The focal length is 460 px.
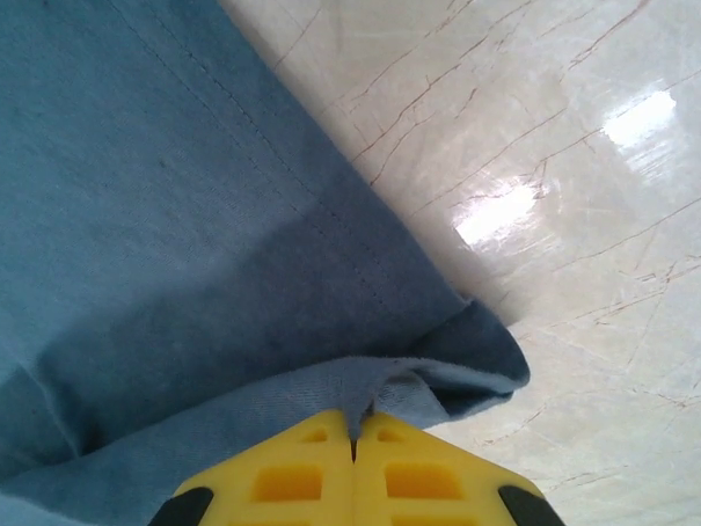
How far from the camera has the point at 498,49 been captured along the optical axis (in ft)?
0.31

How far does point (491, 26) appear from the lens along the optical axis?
0.300 ft

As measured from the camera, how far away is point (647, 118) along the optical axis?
0.10 meters

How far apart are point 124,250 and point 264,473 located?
0.286ft

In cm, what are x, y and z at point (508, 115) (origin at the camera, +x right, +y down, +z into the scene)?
(3.5, -3.3, 10.2)

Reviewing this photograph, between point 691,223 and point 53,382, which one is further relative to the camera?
point 53,382

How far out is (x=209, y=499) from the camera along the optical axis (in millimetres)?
60

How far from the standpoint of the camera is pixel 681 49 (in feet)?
0.30

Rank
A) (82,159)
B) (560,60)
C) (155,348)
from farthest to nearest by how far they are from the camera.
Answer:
(155,348) → (82,159) → (560,60)

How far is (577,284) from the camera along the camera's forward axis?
12.6 centimetres

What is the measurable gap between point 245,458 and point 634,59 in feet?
0.35

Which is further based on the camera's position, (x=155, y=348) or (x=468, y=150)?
(x=155, y=348)

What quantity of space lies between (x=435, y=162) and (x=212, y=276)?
0.07 m

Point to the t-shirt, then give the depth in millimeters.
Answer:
(212, 218), 121 millimeters

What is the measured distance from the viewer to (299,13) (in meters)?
0.09

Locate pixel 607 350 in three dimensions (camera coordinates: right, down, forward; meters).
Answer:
(0.079, 0.027, 0.140)

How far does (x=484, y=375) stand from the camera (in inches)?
4.69

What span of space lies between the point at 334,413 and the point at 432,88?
0.07 meters
